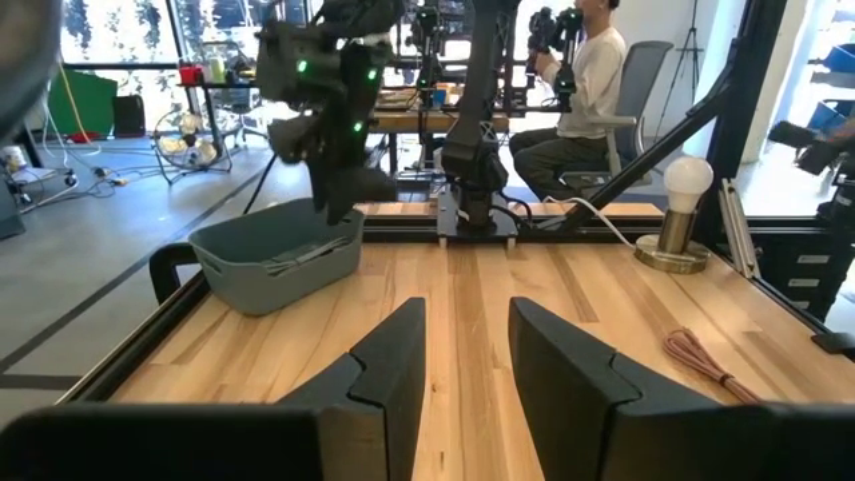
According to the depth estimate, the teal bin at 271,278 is 49.8 cm from the camera.
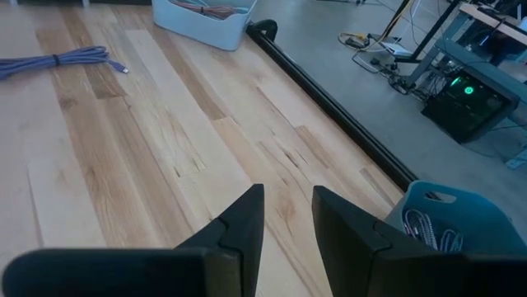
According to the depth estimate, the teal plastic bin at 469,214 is 36.4 cm from the camera.
